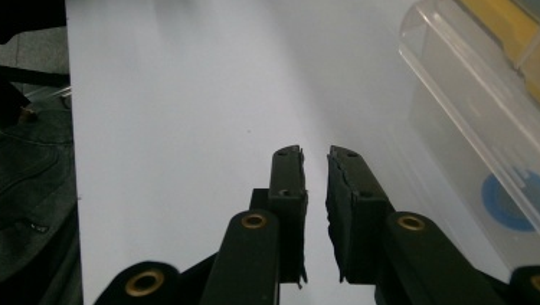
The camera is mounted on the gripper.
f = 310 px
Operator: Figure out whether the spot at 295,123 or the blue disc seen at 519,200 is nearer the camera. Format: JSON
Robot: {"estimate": "blue disc seen at 519,200"}
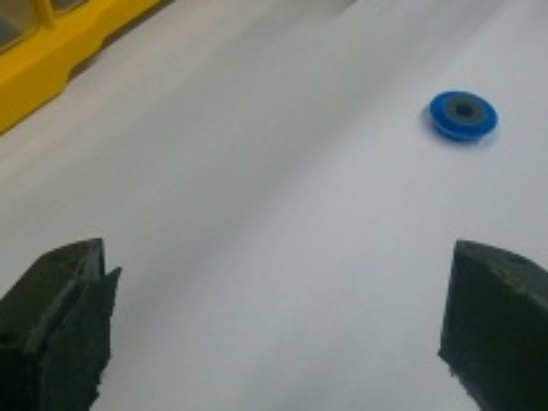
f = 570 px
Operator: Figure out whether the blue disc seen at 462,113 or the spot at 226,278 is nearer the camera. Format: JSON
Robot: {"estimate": "spot at 226,278"}
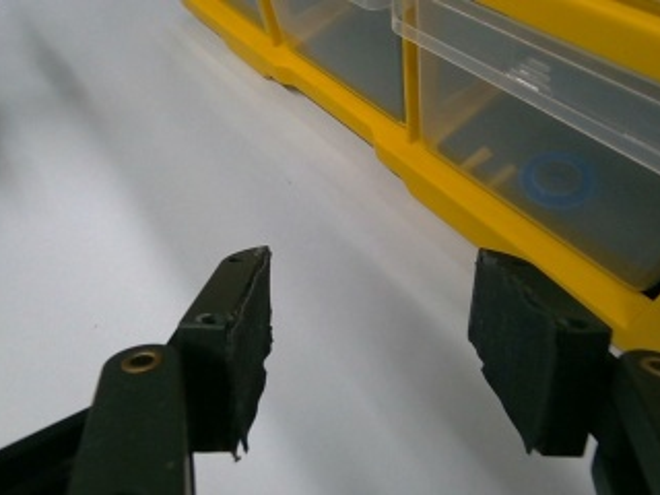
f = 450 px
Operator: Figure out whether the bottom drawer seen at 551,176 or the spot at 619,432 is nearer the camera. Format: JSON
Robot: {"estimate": "spot at 619,432"}
